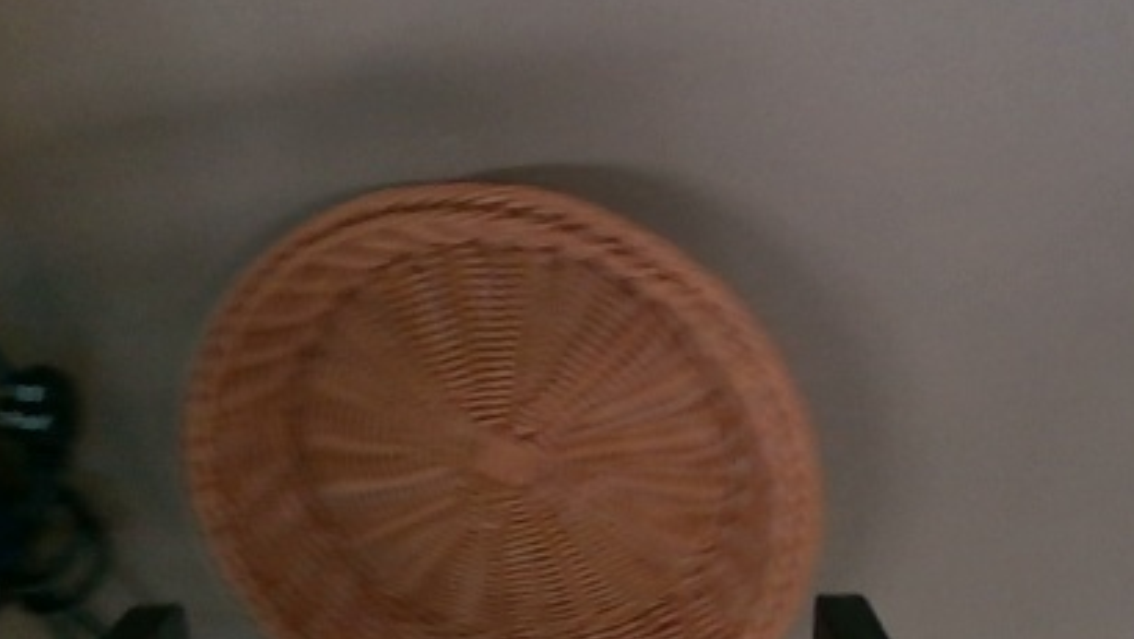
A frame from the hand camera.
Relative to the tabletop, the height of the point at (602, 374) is 18 millimeters.
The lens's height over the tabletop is 463 millimeters.
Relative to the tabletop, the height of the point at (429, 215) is 54 millimeters.
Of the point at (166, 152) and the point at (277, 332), the point at (166, 152) is lower.
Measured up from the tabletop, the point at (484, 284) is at 15 millimeters.
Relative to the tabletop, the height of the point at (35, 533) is 17 millimeters.
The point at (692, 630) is 33 millimeters above the tabletop.
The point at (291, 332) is 26 millimeters above the tabletop.
